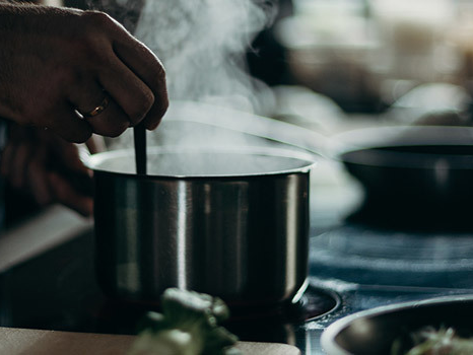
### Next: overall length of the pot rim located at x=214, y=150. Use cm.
That's around 19.2 centimeters.

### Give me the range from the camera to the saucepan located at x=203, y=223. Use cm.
Looks like 80.0 centimeters.

